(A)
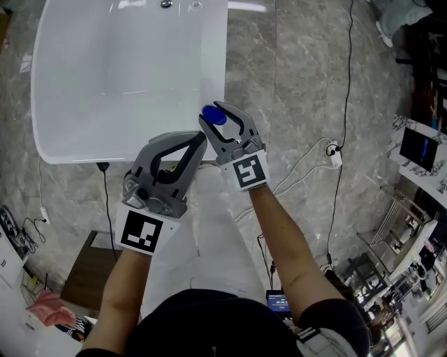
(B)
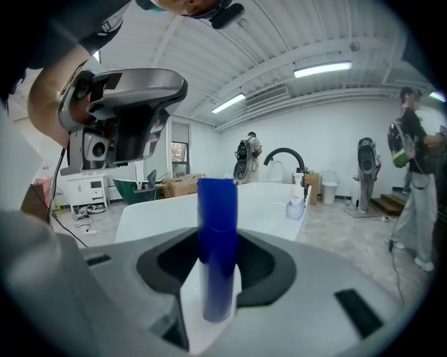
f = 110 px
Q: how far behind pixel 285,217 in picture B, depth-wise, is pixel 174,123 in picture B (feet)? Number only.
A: 9.5
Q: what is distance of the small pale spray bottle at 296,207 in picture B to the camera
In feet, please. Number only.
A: 1.0
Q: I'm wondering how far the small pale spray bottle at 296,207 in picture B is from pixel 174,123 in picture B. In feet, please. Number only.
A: 13.1
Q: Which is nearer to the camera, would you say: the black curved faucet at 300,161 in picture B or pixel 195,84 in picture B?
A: black curved faucet at 300,161 in picture B
